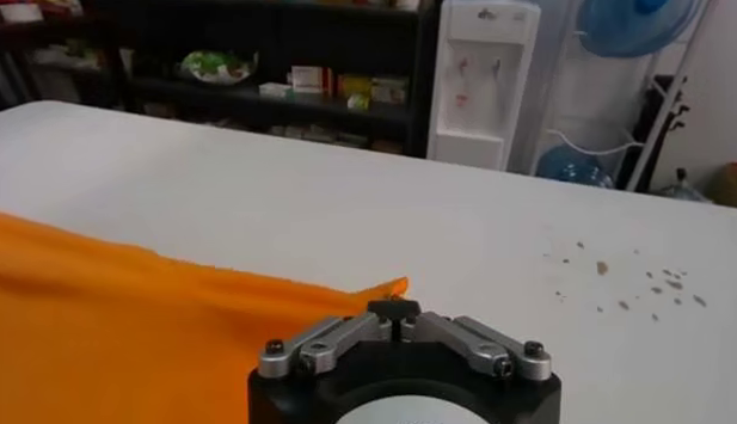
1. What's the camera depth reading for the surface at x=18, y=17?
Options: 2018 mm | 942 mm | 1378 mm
1378 mm
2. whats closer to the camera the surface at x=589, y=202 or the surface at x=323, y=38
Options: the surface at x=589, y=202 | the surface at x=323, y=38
the surface at x=589, y=202
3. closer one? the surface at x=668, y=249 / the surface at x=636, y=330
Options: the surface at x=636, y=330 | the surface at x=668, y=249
the surface at x=636, y=330
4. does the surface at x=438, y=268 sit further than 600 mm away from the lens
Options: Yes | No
No
